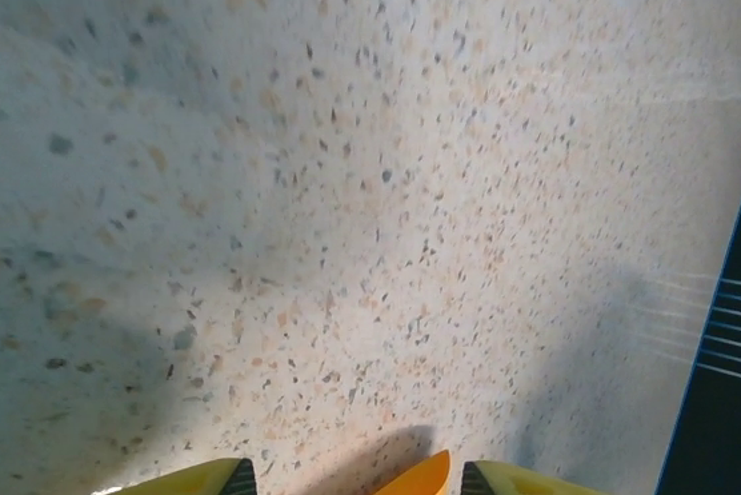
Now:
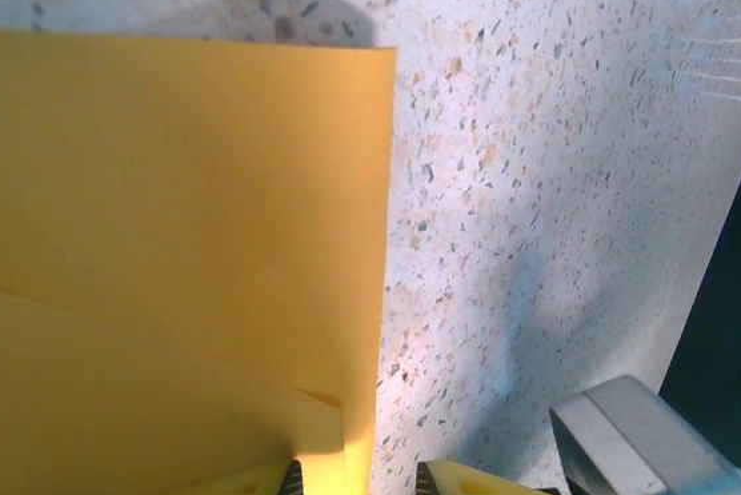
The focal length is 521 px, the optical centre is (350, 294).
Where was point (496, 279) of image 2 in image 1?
out of view
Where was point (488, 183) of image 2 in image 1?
out of view
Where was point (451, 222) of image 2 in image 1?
out of view
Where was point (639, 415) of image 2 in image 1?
out of view
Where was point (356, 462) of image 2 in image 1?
out of view
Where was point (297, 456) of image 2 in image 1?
on the gripper
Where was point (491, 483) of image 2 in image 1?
on the gripper
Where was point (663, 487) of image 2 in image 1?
out of view
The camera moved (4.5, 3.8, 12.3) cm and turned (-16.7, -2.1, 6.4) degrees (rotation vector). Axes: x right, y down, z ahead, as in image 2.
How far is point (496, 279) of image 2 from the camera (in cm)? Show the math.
Same point in image 1: out of view, so can't triangulate
Depth by eye ≈ 13.8 cm
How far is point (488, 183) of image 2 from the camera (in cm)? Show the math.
Same point in image 1: out of view, so can't triangulate
Depth by eye ≈ 11.7 cm
